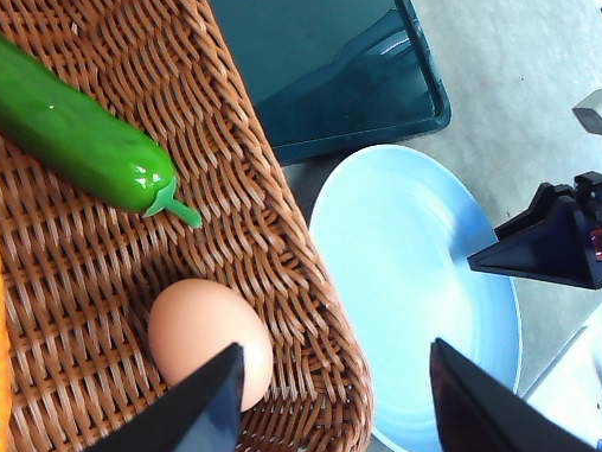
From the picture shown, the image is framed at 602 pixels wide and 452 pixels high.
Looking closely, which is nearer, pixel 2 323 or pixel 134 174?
pixel 2 323

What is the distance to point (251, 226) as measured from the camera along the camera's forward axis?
24.6 cm

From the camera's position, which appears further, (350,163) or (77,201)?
(350,163)

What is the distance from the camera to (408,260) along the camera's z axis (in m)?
0.377

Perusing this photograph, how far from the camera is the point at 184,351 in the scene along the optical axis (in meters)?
0.216

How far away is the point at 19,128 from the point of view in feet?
0.708

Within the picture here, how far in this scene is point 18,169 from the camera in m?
0.229

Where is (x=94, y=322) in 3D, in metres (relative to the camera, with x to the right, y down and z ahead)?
(-0.085, 0.040, 0.232)

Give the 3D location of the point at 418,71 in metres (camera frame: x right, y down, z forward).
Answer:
(0.100, -0.131, 0.451)

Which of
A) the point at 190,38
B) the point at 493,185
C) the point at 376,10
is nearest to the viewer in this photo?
the point at 190,38

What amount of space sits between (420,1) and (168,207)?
1.211 ft

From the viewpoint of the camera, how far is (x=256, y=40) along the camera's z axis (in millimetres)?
342

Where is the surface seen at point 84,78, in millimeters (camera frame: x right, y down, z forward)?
(-99, -68, 259)

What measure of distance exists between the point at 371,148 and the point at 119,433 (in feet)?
0.953

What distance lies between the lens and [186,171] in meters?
0.255

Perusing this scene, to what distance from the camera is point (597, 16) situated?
0.833m

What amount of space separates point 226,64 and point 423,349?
0.743 ft

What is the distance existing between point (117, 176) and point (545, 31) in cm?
63.6

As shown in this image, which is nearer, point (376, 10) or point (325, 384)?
point (325, 384)

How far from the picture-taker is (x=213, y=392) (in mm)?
100

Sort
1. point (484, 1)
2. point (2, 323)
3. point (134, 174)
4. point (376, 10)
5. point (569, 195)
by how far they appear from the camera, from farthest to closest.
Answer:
1. point (484, 1)
2. point (376, 10)
3. point (569, 195)
4. point (134, 174)
5. point (2, 323)

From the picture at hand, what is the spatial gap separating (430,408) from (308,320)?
153 mm

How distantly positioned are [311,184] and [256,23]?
4.27 inches
